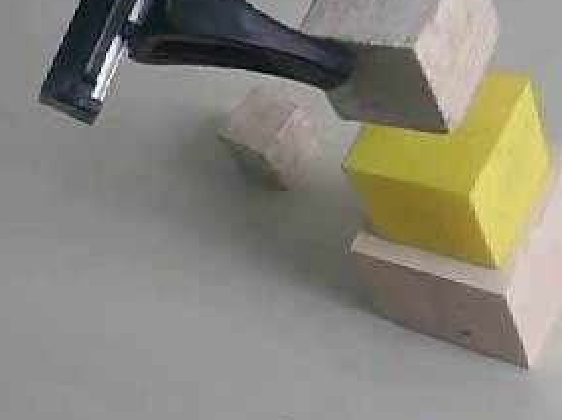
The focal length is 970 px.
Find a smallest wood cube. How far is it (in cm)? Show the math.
Position in the image: (267, 137)
Edges: (230, 117), (308, 159)
Span in the image = sqrt((308 - 230)**2 + (159 - 117)**2) = 89 px
Actual span ~ 5.4 cm
Distance from the camera = focal length * actual span / span in the image = 970 * 5.4 / 89 = 58.9 cm
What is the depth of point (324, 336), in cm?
53.3
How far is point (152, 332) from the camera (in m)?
0.576
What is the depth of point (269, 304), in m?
0.556
